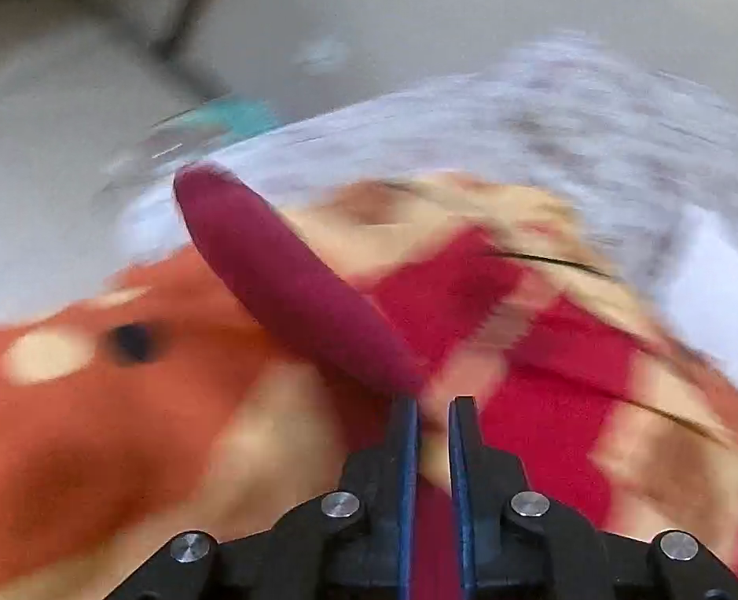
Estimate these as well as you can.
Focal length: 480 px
What is the depth separation between the spot at pixel (134,376) and the spot at pixel (523,440), the farther of the two (centimetres)? Leave out the unit.
4.4
Depth of the spot at pixel (210,43) from the viewer (centimetres)? Leave out the unit.
135.2
Which has the lower depth value, the spot at pixel (646,199) or the spot at pixel (361,176)?
spot at pixel (361,176)
How distant is the spot at pixel (546,34) from the spot at pixel (134,376) (centimetres)? Leave out the unit.
111.1
